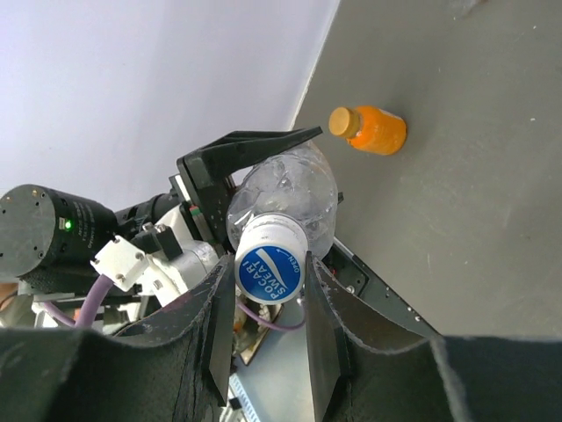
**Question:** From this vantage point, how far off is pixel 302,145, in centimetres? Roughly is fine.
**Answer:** 26

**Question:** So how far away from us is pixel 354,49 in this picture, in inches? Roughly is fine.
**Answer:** 24

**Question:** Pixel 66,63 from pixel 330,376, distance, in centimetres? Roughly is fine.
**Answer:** 65

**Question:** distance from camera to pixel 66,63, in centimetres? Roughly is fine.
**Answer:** 53

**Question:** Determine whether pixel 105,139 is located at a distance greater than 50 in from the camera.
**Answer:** No.

